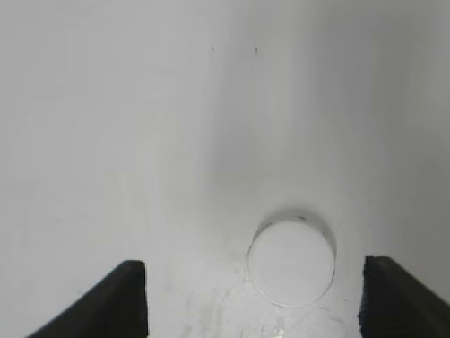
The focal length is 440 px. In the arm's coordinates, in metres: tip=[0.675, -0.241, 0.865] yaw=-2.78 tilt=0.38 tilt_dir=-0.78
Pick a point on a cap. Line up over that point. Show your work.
Cap: at (291, 264)
Spot straight below the gripper: (280, 240)
Gap right in the picture ≈ 0.004 m
Gap up in the picture ≈ -0.011 m
Picture right, in the arm's axes = (cos(yaw), sin(yaw)) = (cos(-2.78), sin(-2.78)) = (-0.935, -0.354)
Picture up, in the arm's axes = (-sin(yaw), cos(yaw)) = (0.354, -0.935)
Move = gap right * picture right + gap up * picture up = 0.004 * (-0.935, -0.354) + (-0.011) * (0.354, -0.935) = (-0.008, 0.009) m
New position = tip + move = (0.675, -0.241) + (-0.008, 0.009) = (0.667, -0.232) m
Distance to move = sqrt((-0.008)^2 + 0.009^2) = 0.012 m
Already lined up (within 0.02 m)? 0.012 < 0.02, so yes
